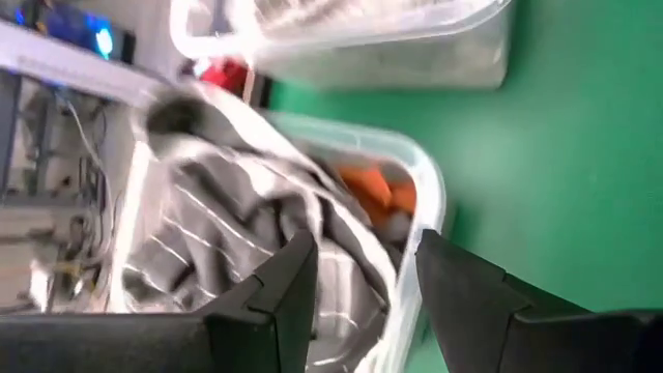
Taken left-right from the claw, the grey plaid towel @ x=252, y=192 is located 6.5 centimeters left.
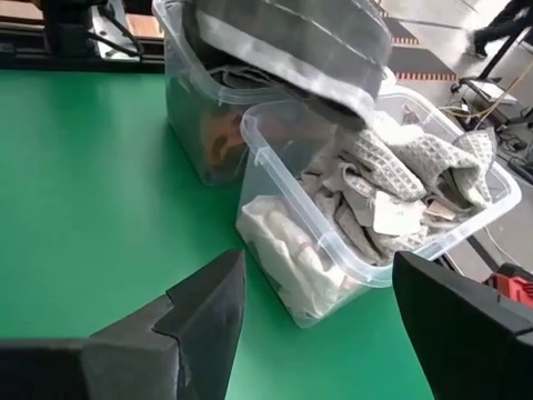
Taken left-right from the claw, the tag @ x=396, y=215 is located 6.1 centimeters right.
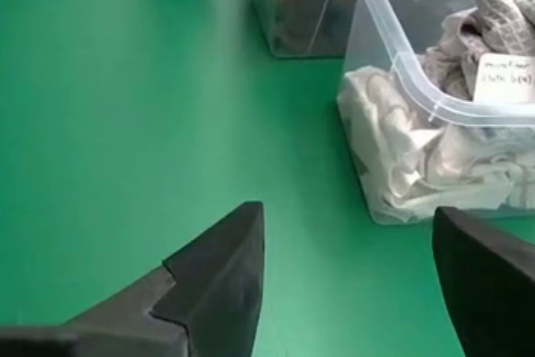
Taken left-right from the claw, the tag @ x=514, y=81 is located 9.2 centimeters right.
